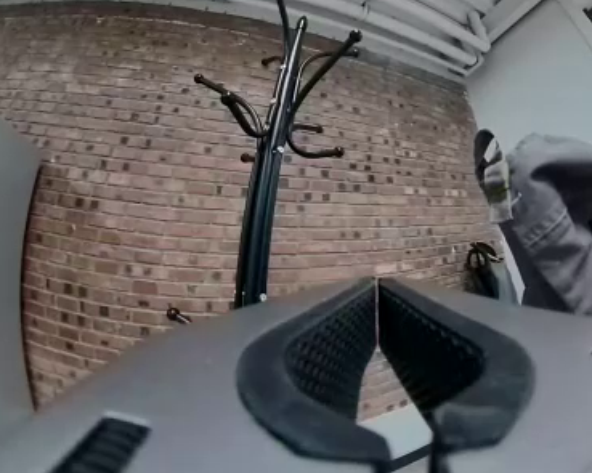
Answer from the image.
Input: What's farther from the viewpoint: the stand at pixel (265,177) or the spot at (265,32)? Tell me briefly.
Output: The farther one is the spot at (265,32).
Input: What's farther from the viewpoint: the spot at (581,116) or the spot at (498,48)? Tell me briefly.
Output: The farther one is the spot at (498,48).
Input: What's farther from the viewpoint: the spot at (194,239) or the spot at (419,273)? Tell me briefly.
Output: The farther one is the spot at (419,273).
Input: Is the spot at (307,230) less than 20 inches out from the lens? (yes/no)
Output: No
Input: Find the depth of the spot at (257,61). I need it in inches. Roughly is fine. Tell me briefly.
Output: That's 44 inches.
